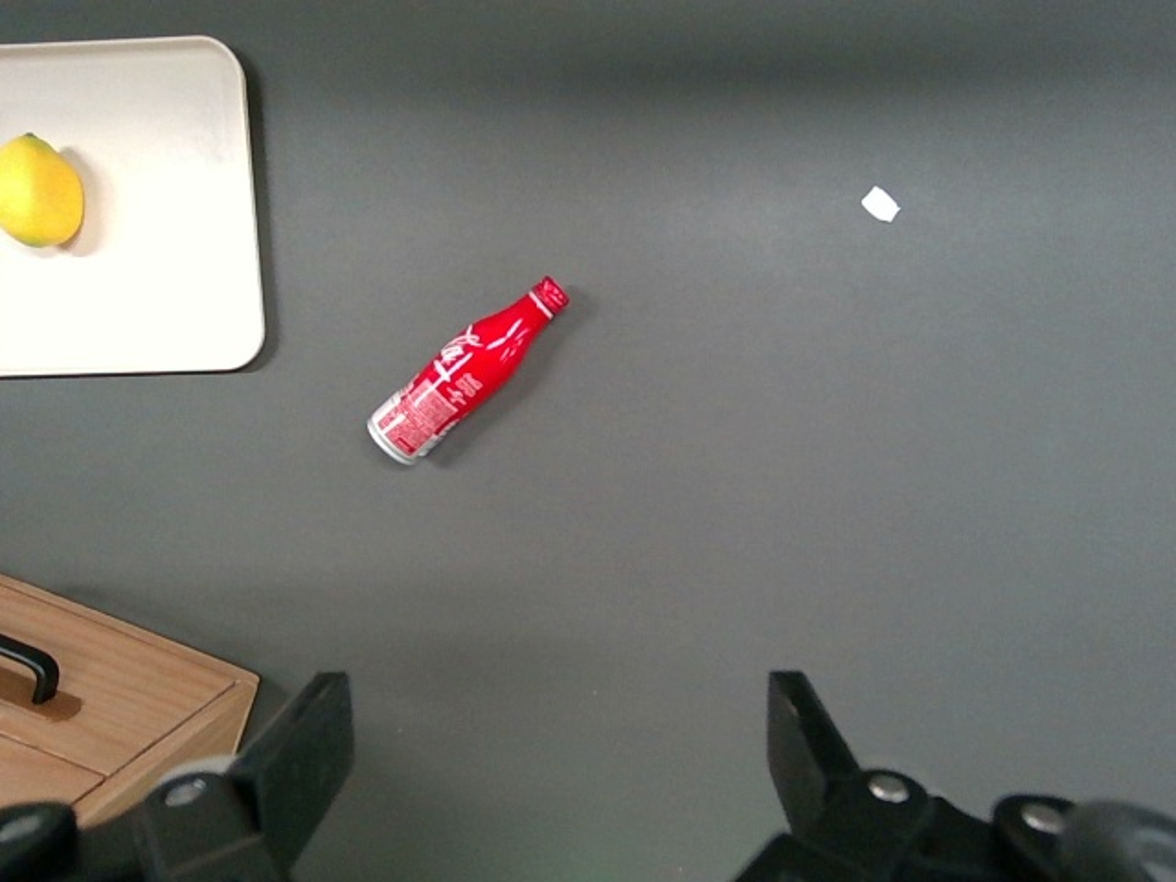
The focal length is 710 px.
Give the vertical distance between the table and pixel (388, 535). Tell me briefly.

Pixel (388, 535) is 0 millimetres above the table.

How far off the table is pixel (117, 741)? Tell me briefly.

Pixel (117, 741) is 141 millimetres above the table.

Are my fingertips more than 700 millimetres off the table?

no

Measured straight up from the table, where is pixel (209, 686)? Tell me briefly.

Relative to the table, the height of pixel (209, 686) is 53 millimetres.

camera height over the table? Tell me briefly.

The lens's height over the table is 591 millimetres.

